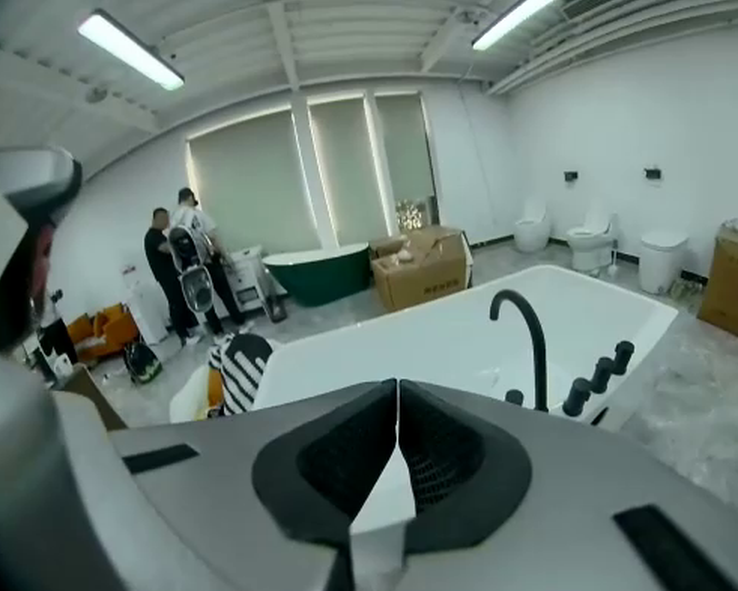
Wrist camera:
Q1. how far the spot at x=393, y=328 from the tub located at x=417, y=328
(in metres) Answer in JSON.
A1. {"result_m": 0.11}

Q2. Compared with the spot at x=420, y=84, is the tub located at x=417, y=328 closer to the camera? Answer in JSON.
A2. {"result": true}

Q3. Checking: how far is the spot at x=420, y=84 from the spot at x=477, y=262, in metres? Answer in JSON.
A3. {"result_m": 2.75}

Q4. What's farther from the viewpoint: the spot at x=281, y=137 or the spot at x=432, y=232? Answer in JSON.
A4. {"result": "spot at x=281, y=137"}

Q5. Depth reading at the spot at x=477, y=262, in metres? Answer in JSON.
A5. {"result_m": 2.81}

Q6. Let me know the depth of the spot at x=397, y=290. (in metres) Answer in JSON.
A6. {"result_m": 1.90}

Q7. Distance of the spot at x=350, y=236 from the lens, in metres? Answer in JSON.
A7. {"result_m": 3.26}

